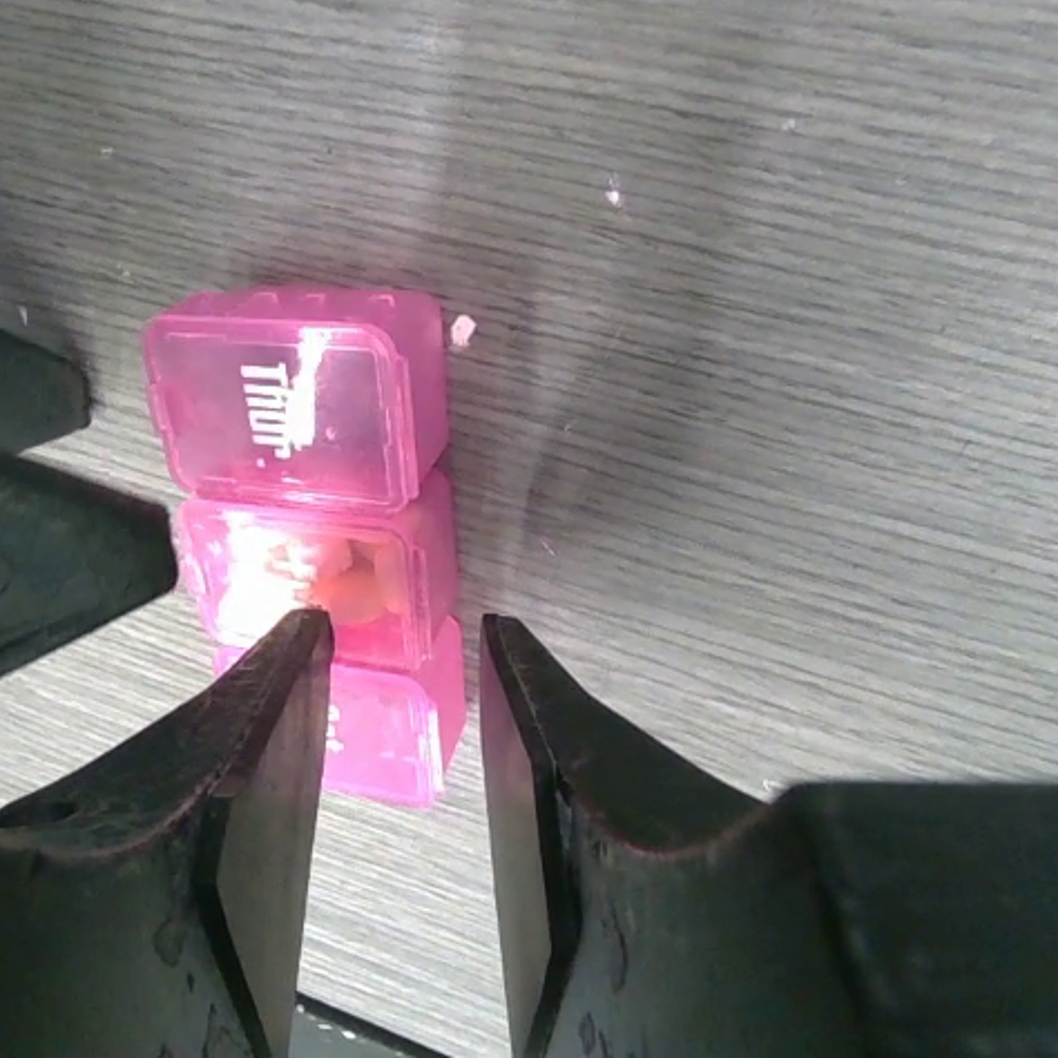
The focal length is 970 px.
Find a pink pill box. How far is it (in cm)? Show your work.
Position in the image: (275, 561)
Edges: (195, 595), (455, 566)
Span in pixels = √((455 − 195)² + (595 − 566)²) = 262 px
Real span ≈ 4.2 cm
Depth = focal length × real span / span in pixels = 970 × 4.2 / 262 = 15.5 cm
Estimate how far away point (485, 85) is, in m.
0.12
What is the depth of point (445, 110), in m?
0.13
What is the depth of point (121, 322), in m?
0.16
